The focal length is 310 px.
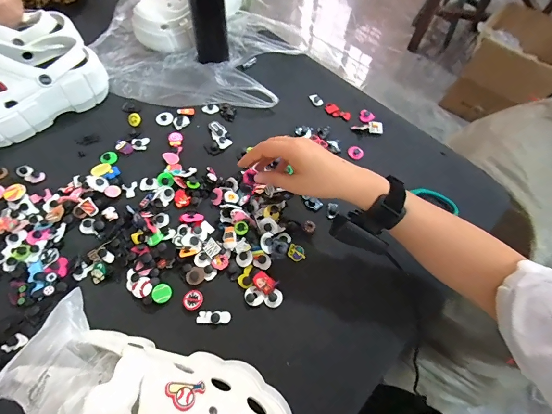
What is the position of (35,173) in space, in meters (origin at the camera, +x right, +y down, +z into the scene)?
(-0.369, -0.052, 0.473)

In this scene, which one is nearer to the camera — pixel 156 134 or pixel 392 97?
pixel 156 134

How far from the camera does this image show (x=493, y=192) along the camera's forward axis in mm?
556

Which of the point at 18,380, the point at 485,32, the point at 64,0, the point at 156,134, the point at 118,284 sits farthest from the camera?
the point at 485,32

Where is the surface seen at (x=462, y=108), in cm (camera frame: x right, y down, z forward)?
(103.9, -54.9, 171.1)

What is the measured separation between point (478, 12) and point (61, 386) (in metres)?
2.54

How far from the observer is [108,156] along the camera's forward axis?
0.50 metres

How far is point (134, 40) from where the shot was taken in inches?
24.77

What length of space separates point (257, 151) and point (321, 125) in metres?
0.24

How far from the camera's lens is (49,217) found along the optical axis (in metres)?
0.44

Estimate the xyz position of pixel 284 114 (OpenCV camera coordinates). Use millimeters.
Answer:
(16, -176, 584)

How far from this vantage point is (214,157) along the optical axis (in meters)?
0.51

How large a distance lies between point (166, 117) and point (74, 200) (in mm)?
201

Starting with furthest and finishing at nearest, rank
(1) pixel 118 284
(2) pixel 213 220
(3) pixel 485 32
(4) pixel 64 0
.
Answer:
(3) pixel 485 32
(4) pixel 64 0
(2) pixel 213 220
(1) pixel 118 284

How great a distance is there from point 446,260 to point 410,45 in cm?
221.7

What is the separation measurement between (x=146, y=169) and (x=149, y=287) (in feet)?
0.63

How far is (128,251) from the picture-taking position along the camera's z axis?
0.42 m

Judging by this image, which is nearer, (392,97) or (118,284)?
(118,284)

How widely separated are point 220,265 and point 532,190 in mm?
568

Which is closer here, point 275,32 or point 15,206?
point 15,206

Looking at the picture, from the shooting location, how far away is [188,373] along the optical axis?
0.995ft

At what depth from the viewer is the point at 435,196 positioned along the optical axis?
0.49 meters

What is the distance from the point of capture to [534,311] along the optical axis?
29.0 cm
